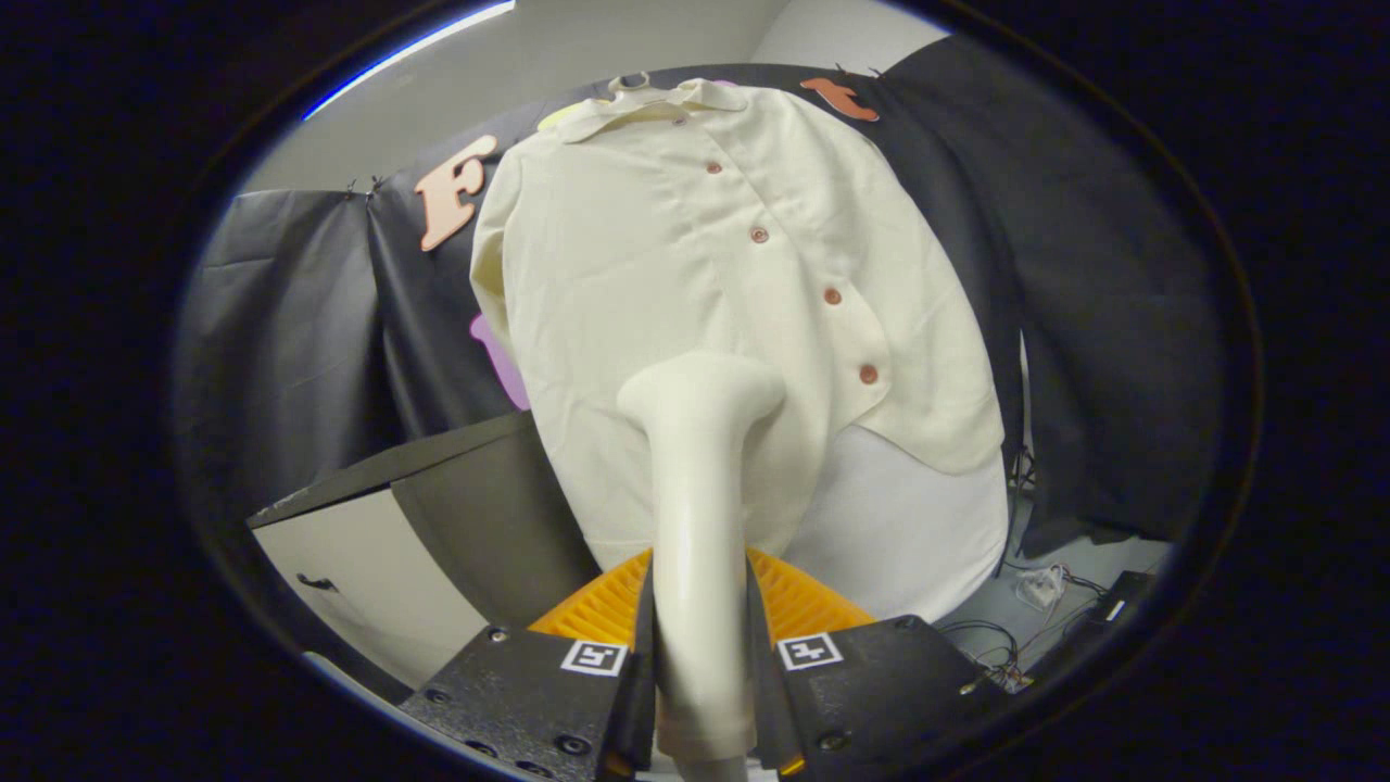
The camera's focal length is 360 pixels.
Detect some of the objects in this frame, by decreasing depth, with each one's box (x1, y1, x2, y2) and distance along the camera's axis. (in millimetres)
1. cream button-up shirt: [470, 79, 1003, 569]; 257 mm
2. white ironing board: [781, 426, 1009, 622]; 246 mm

